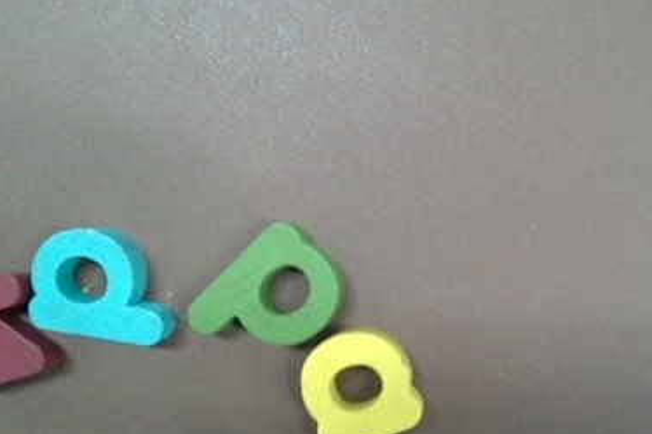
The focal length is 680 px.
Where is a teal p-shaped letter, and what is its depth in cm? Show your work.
Location: (117, 316)
Edges: (97, 339), (113, 228)
Size in pixels = √((113 - 97)² + (339 - 228)²) = 112 px
Physical size ≈ 2.5 cm
Depth = focal length · physical size / size in pixels = 680 · 2.5 / 112 = 15.2 cm
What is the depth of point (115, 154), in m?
0.158
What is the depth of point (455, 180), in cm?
15.4
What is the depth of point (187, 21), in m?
0.155
